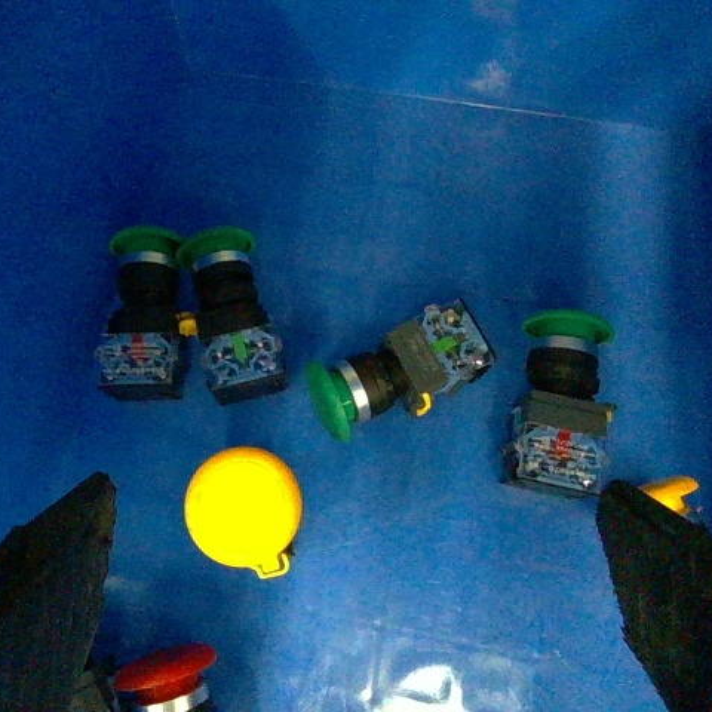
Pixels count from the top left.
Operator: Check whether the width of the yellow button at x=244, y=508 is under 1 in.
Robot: No.
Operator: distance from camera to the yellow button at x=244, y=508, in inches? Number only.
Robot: 7.5
